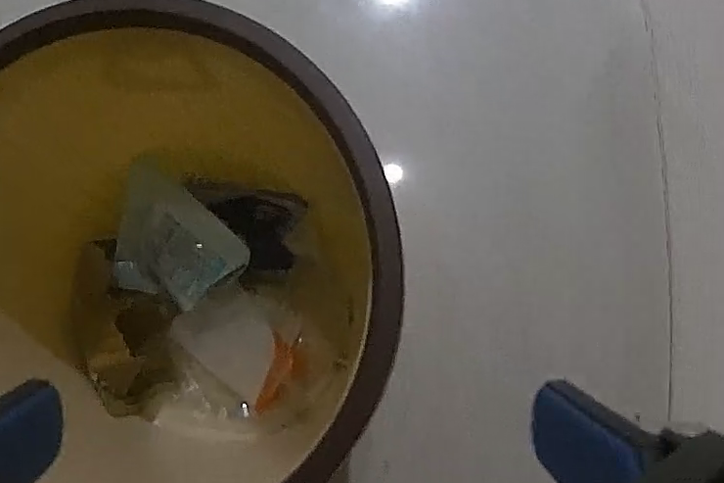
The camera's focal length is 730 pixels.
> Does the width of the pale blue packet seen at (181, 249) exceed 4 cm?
yes
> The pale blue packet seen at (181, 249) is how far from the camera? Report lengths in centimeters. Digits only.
46.7
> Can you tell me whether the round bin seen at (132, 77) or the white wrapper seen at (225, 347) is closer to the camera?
round bin
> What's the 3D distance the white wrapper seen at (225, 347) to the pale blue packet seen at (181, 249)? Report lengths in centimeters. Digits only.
8.7
